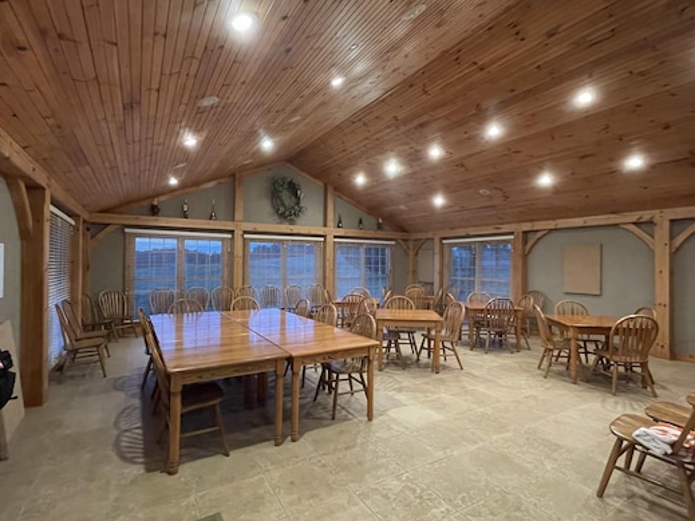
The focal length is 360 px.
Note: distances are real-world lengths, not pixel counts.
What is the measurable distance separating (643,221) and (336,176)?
18.5ft

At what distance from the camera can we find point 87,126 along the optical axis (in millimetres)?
2597

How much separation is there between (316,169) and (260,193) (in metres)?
1.39

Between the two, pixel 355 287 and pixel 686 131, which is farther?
pixel 355 287

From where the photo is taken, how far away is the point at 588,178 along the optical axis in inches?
209

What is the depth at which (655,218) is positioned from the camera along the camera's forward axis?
5.61 m

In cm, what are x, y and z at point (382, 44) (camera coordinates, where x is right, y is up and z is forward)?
(28, 180, 299)

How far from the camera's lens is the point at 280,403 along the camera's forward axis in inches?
110

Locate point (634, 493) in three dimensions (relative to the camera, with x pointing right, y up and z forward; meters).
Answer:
(1.82, -1.49, 2.32)

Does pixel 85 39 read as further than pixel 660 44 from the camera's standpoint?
No

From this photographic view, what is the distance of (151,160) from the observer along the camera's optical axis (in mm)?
4087

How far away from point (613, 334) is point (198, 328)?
184 inches

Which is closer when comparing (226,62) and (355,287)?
(226,62)

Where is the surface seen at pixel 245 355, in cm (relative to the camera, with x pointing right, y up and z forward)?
(-80, -75, 276)

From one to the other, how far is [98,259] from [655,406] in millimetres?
7978

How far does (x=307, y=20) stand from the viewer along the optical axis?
2180mm

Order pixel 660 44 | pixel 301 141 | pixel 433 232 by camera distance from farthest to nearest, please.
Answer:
pixel 433 232 → pixel 301 141 → pixel 660 44

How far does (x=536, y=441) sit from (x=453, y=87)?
3783mm

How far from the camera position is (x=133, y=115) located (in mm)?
2653

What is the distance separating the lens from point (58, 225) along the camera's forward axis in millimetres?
4761

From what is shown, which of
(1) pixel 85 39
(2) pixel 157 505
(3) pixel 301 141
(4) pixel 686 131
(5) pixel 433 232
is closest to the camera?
(1) pixel 85 39

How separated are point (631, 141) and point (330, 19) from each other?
4.02 metres

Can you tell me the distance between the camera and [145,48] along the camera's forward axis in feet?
6.03
